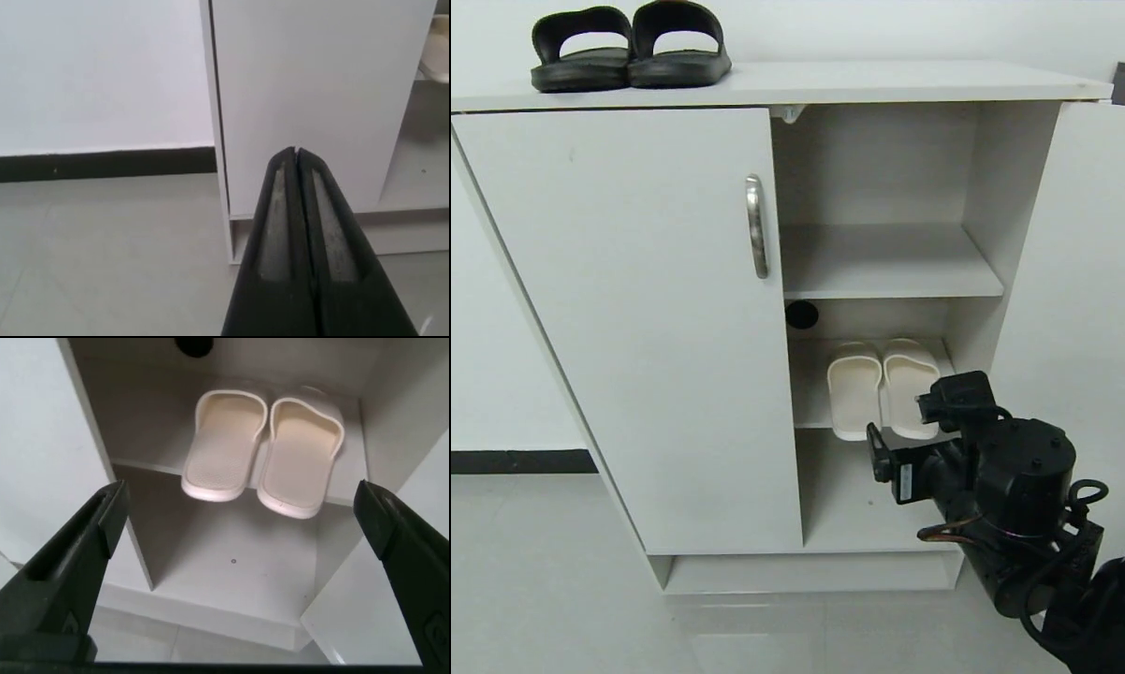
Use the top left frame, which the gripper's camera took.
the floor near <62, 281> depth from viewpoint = 30.2 in
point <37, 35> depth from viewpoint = 29.7 in
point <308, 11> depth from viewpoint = 17.3 in
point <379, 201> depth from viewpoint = 26.2 in
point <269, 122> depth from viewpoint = 21.1 in
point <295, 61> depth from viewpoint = 18.8 in
